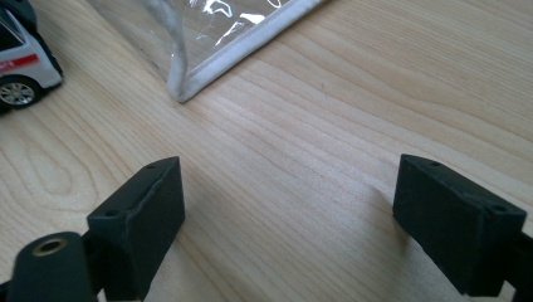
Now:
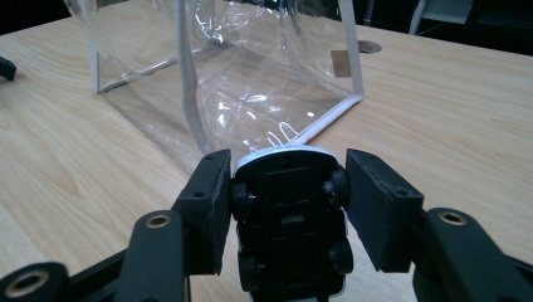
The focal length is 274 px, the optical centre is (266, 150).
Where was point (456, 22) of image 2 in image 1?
out of view
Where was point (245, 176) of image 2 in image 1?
moved
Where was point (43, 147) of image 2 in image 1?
out of view
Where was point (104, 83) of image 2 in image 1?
out of view
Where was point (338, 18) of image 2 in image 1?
out of view
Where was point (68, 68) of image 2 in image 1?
out of view
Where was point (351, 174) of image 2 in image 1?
on the gripper
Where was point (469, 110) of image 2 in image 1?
out of view
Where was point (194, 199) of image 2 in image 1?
on the gripper
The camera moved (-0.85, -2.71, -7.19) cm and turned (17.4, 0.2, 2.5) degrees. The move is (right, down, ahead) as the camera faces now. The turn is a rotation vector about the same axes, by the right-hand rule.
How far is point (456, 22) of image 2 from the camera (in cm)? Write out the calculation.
In image 1: out of view, so can't triangulate
Depth ≈ 153.6 cm
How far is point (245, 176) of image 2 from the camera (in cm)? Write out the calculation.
In image 1: it moved, so can't triangulate
Depth ≈ 9.3 cm
